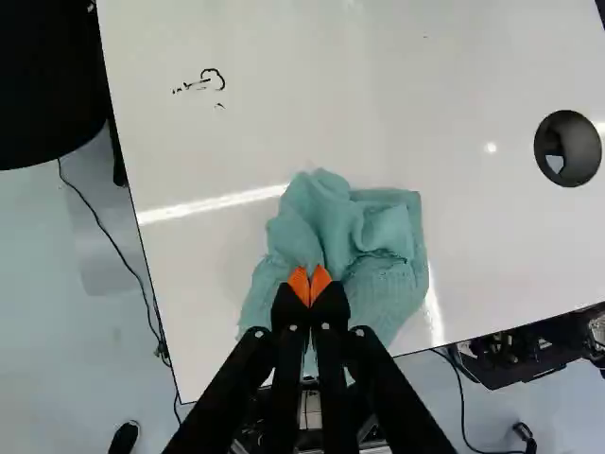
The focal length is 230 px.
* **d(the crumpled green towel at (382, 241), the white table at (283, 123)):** 16.9 cm.
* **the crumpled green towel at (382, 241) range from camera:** 19.6 cm.
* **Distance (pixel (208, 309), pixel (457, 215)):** 29.8 cm.
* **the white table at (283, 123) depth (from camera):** 25.1 cm.
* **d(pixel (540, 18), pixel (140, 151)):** 49.4 cm.
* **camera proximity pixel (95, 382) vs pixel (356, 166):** Pixel (356, 166).
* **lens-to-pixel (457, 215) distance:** 25.4 cm.
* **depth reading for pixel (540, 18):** 25.1 cm.
